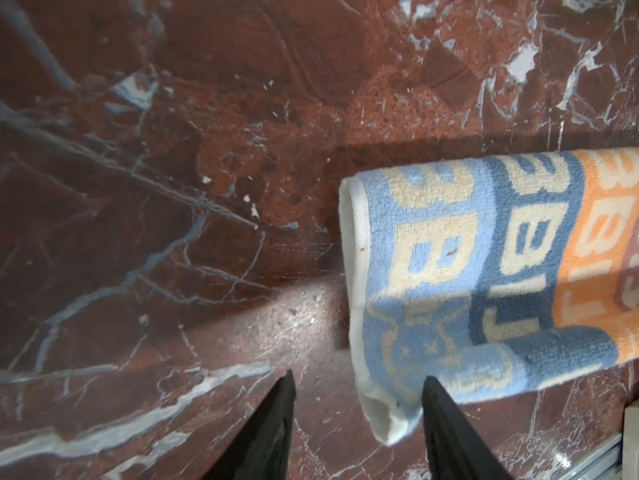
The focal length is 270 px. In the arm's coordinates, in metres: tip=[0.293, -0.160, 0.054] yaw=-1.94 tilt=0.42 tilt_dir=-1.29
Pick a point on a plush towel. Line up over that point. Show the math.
Plush towel: at (509, 257)
Going straight down, the gripper lands at: (325, 327)
Error right in the picture ~ 0.093 m
Error up in the picture ~ 0.031 m
Picture right, in the arm's axes = (cos(yaw), sin(yaw)) = (cos(-1.94), sin(-1.94)) = (-0.361, -0.933)
Picture up, in the arm's axes = (-sin(yaw), cos(yaw)) = (0.933, -0.361)
Move = error right * picture right + error up * picture up = 0.093 * (-0.361, -0.933) + 0.031 * (0.933, -0.361) = (-0.005, -0.098) m
New position = tip + move = (0.293, -0.160) + (-0.005, -0.098) = (0.288, -0.258) m
Length of the move = sqrt((-0.005)**2 + (-0.098)**2) = 0.098 m
Already lined up (within 0.02 m)? 0.098 >= 0.02, so no
